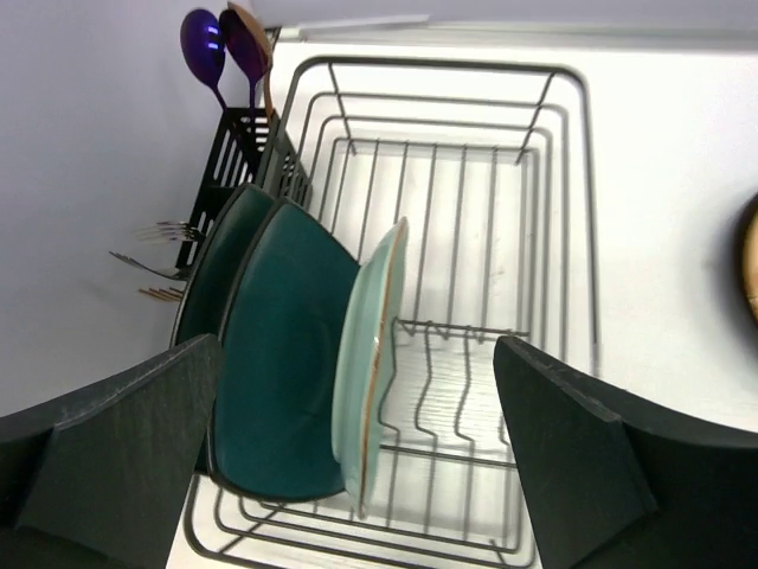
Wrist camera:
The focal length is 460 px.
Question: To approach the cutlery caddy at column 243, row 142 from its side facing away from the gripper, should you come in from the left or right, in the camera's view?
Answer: left

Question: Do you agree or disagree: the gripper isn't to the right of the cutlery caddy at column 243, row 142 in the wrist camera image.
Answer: disagree

